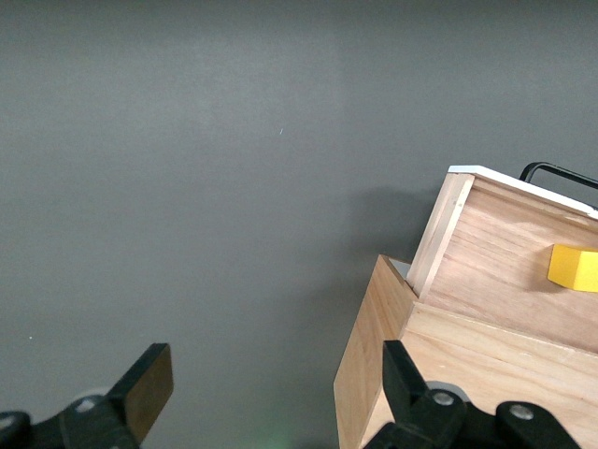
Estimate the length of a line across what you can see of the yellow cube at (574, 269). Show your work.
Physical size ≈ 5.2 cm
Opposite edges: (572, 288), (577, 247)
Apparent size = √((577 − 572)² + (288 − 247)²) = 41 px
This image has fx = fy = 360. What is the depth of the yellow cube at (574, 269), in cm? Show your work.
Distance from the camera = focal length × physical size ÷ apparent size = 360 × 5.2 ÷ 41 = 45.7 cm
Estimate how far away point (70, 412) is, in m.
0.10
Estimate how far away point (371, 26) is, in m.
0.53
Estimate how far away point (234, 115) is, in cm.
56.4
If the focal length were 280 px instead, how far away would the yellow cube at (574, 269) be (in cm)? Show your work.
Distance from the camera = focal length × physical size ÷ apparent size = 280 × 5.2 ÷ 41 = 35.5 cm
